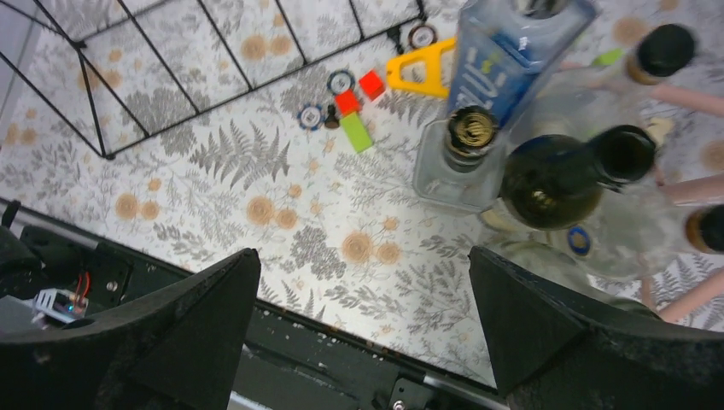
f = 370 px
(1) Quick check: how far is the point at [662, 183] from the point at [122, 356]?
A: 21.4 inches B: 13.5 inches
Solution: A
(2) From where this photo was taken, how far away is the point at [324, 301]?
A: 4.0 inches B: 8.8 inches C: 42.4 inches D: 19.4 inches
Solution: D
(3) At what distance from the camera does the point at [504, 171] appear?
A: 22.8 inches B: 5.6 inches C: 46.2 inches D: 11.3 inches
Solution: D
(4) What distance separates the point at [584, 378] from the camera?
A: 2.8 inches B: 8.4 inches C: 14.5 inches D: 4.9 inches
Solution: A
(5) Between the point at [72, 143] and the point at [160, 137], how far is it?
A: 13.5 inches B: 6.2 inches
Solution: B
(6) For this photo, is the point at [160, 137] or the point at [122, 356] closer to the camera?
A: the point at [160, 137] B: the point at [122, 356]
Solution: B
